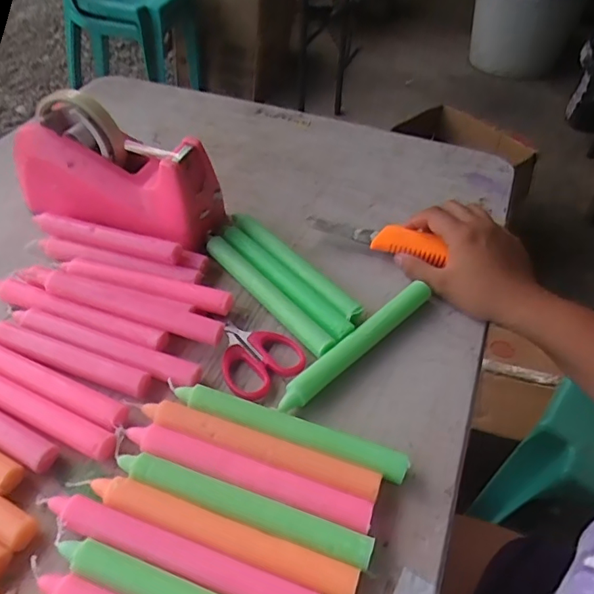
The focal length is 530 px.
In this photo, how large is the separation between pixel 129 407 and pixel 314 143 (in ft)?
1.291

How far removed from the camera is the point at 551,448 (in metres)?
0.731

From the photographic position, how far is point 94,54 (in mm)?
2149

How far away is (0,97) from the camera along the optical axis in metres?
1.939

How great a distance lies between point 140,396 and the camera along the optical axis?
1.238ft

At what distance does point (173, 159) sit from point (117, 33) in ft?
6.388

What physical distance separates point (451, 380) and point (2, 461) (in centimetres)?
31.9

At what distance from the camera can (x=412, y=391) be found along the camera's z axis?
0.396 meters

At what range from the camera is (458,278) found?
0.438 m

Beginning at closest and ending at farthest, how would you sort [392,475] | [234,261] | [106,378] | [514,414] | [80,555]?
[80,555], [392,475], [106,378], [234,261], [514,414]

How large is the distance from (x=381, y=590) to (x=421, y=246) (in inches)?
11.17

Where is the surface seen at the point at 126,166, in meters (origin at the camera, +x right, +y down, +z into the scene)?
(-0.154, -0.118, 0.477)

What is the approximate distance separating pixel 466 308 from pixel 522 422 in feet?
2.064

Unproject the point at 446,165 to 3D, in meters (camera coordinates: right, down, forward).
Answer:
(0.174, -0.154, 0.614)

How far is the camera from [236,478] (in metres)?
0.331

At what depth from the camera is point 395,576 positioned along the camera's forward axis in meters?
0.309

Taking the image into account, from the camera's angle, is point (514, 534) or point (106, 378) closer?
point (106, 378)

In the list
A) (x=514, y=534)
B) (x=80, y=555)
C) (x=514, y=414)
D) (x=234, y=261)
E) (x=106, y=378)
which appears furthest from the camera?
(x=514, y=414)

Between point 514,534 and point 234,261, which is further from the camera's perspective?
point 514,534

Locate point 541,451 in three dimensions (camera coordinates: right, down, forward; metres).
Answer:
(0.343, 0.216, 0.739)

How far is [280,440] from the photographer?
34.7 centimetres

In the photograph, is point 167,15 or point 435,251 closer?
point 435,251

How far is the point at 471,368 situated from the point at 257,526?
0.211 metres
